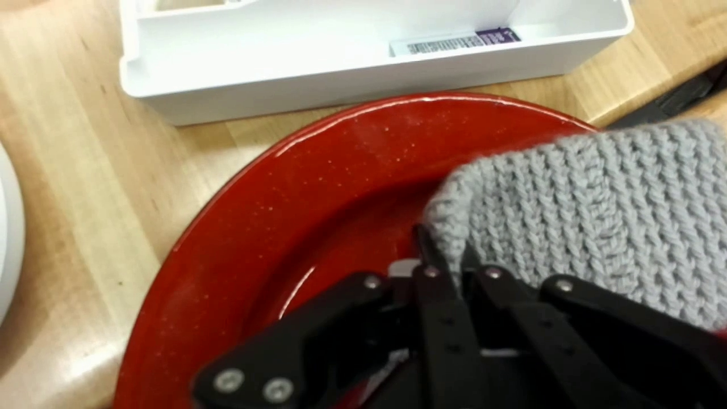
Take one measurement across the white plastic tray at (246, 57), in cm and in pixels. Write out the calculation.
True span ≈ 19.3 cm
Edges: (120, 62), (581, 62)
Span in the image = 581 - 120 = 461 px
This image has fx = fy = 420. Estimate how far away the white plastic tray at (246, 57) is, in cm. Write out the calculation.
Distance from the camera = focal length × true span / span in the image = 420 × 19.3 / 461 = 17.6 cm
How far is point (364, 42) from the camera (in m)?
0.19
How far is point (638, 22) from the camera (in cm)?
21.9
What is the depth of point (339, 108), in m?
0.20
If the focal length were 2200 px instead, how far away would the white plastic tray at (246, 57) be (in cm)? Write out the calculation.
Distance from the camera = focal length × true span / span in the image = 2200 × 19.3 / 461 = 92.1 cm
